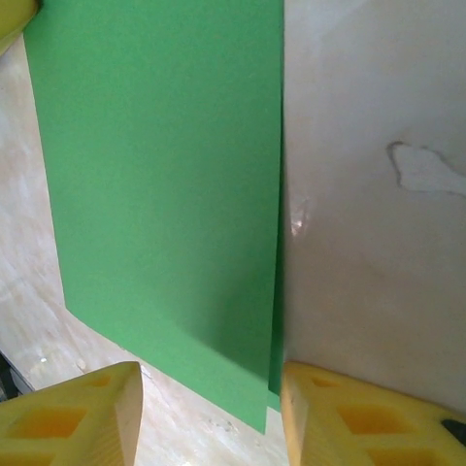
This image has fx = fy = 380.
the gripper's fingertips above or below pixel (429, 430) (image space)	Above.
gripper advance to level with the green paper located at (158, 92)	3 centimeters.
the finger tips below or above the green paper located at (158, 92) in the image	Below.
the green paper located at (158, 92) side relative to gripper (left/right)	Left.
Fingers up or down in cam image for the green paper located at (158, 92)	Up.
